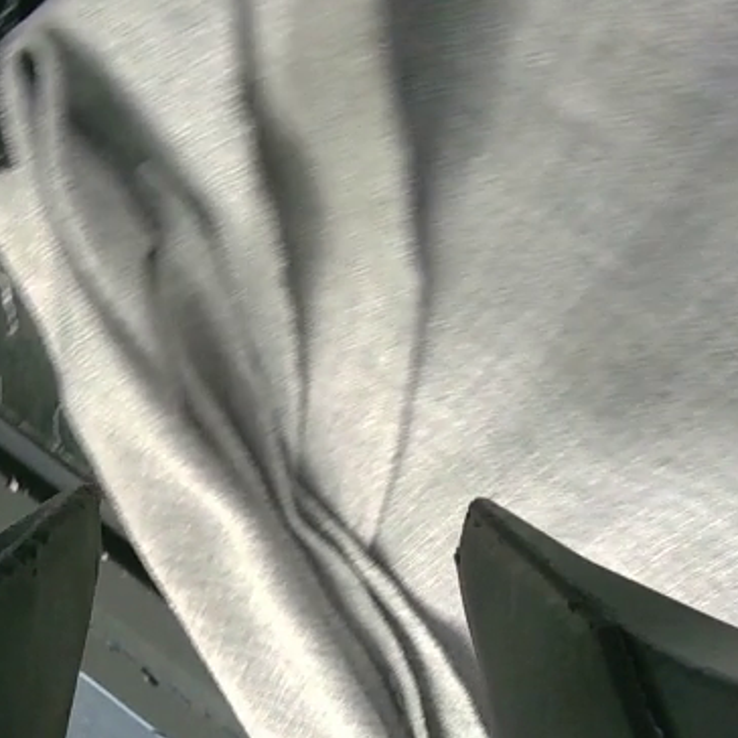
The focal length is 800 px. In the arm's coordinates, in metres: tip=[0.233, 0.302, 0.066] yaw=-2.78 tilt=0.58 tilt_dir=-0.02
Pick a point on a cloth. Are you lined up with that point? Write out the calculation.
Cloth: pixel (390, 219)
Going straight down, the gripper lands at: (400, 361)
Gap right in the picture ≈ -0.005 m
Gap up in the picture ≈ 0.036 m
Picture right, in the arm's axes = (cos(yaw), sin(yaw)) = (cos(-2.78), sin(-2.78)) = (-0.935, -0.354)
Picture up, in the arm's axes = (-sin(yaw), cos(yaw)) = (0.354, -0.935)
Move = gap right * picture right + gap up * picture up = -0.005 * (-0.935, -0.354) + 0.036 * (0.354, -0.935) = (0.017, -0.032) m
Target = tip + move = (0.233, 0.302) + (0.017, -0.032) = (0.250, 0.270) m
Distance to move = sqrt(0.017^2 + (-0.032)^2) = 0.036 m
Lined up (within 0.02 m)? 0.036 >= 0.02, so no
